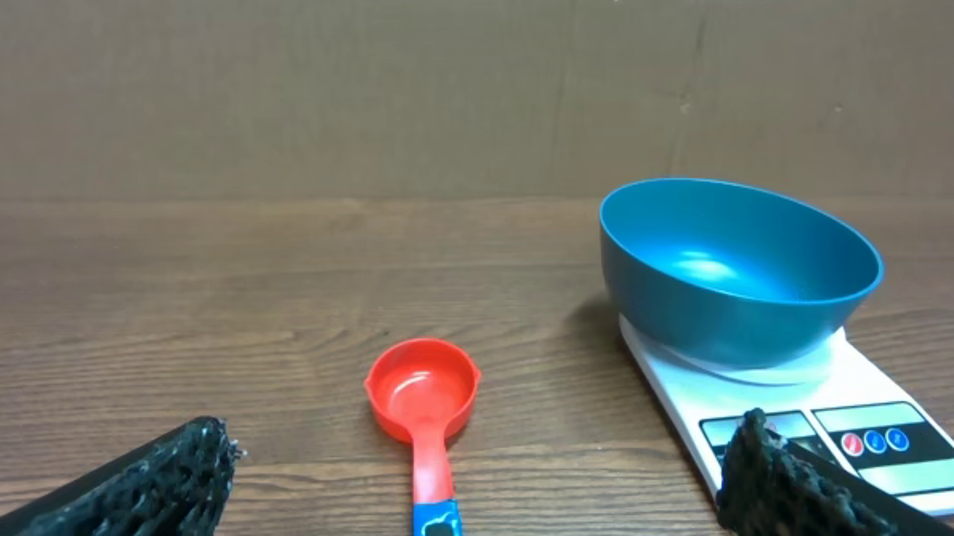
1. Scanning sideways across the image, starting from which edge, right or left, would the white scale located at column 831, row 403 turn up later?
left
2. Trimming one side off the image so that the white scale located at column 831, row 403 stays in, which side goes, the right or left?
left
